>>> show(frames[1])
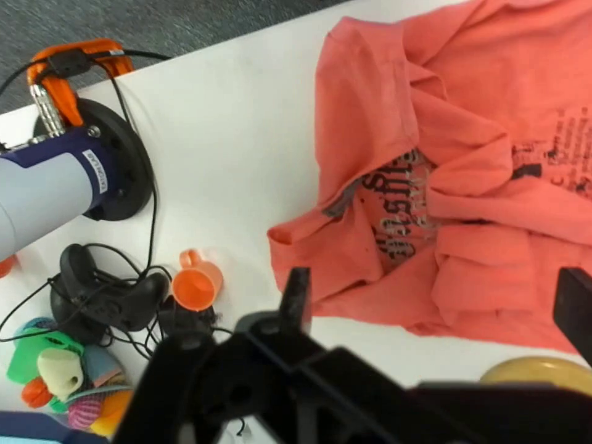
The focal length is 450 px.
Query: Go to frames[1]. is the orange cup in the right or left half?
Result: left
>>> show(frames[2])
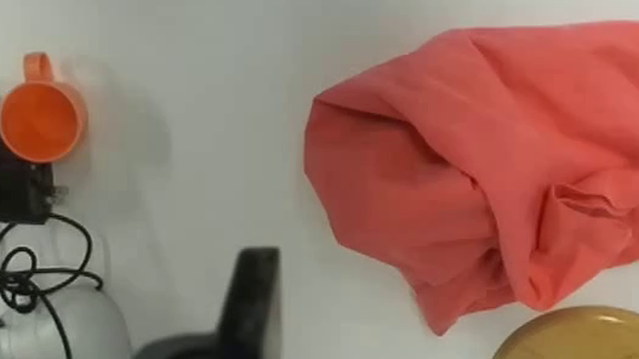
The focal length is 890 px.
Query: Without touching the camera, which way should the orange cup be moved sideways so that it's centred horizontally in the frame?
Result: right
